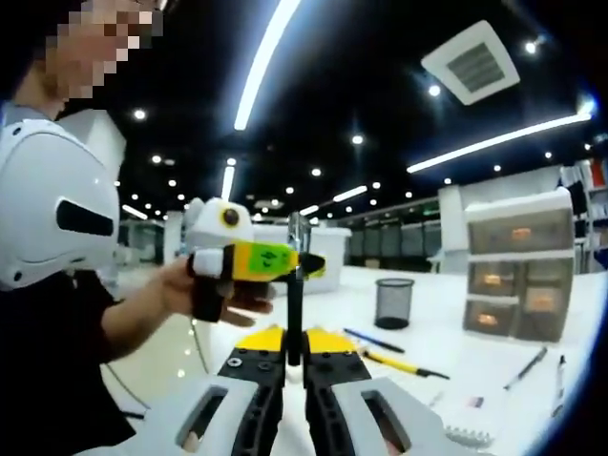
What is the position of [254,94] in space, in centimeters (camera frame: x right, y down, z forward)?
(-52.2, -144.9, 180.3)

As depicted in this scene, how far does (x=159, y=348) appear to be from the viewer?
1.317 m

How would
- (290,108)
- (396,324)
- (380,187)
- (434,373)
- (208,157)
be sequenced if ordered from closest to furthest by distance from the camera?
(434,373) → (396,324) → (290,108) → (208,157) → (380,187)

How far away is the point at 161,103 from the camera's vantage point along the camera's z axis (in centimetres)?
185.1

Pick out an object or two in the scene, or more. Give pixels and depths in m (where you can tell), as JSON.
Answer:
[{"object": "yellow pen", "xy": [394, 362], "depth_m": 0.214}, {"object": "blue pen", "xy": [374, 340], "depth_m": 0.295}, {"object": "bench", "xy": [446, 323], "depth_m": 0.314}, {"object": "drawers", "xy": [518, 266]}, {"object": "cup", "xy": [392, 302], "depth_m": 0.349}]

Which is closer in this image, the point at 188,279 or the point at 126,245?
the point at 188,279

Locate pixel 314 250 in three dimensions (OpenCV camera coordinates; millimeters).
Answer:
(38, 81, 726)

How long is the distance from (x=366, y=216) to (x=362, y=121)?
340.2 centimetres

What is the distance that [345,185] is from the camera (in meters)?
5.111

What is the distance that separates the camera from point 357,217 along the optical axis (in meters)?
5.902

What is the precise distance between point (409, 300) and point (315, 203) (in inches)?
202.70

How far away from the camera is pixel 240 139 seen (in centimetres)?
313.2

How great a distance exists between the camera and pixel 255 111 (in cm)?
249.2

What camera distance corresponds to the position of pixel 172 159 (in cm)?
339.7

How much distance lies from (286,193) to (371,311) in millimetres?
5140

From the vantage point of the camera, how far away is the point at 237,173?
4442 mm

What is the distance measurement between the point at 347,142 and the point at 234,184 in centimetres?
311.2

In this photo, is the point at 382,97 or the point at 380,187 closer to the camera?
the point at 382,97
